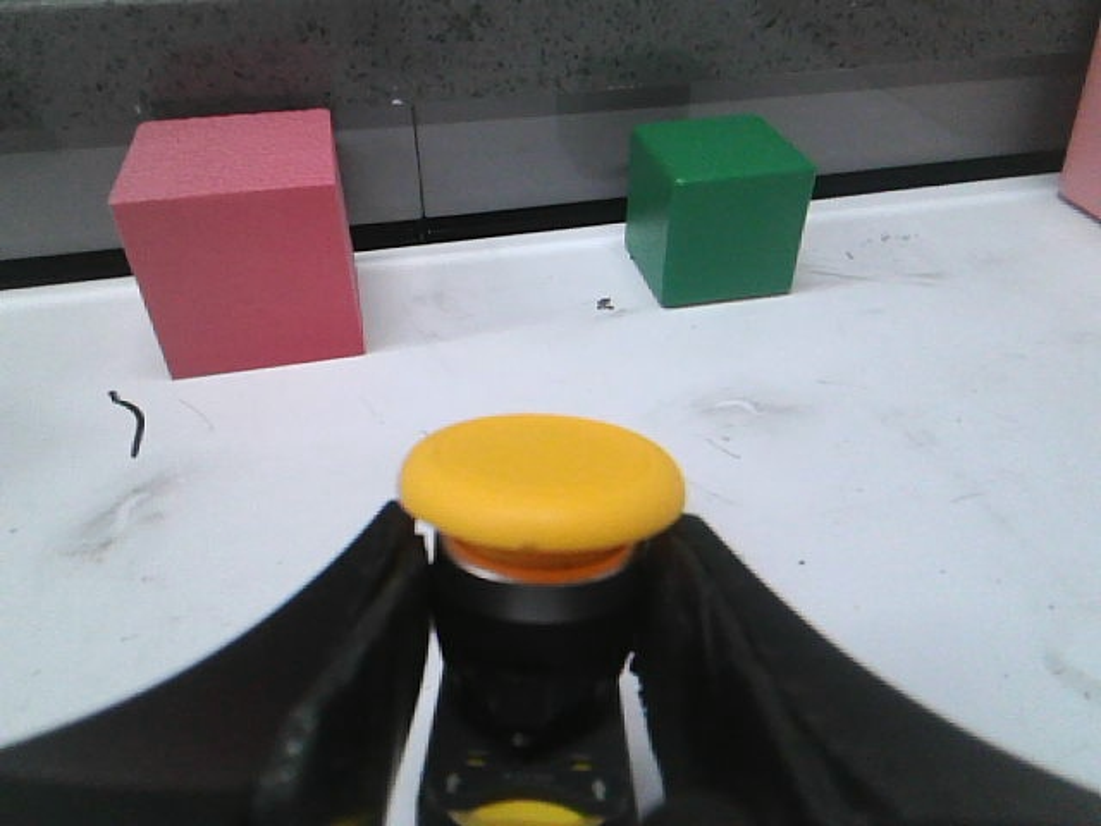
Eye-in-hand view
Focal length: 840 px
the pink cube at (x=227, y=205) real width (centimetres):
5.9
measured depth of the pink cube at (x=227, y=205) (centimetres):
23.2
